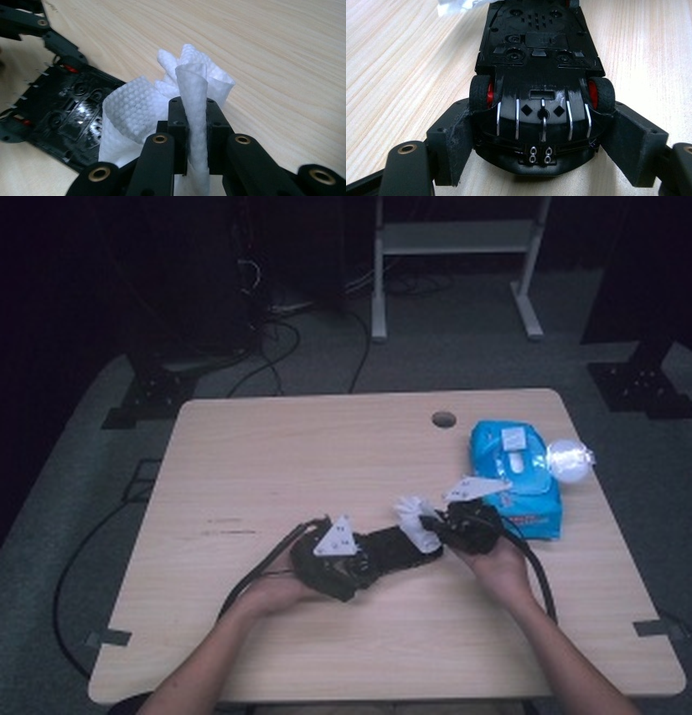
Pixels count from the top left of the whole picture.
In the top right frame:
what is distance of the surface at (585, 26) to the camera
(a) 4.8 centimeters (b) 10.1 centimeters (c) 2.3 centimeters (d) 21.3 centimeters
b

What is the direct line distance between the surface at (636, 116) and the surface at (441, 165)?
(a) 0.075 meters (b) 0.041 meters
a

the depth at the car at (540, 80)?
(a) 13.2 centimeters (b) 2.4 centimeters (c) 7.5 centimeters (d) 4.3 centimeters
c

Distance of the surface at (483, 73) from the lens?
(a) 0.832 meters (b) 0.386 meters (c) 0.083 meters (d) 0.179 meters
c

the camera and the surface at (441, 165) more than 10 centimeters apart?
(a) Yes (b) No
b

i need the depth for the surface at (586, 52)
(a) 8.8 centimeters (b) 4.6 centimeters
a

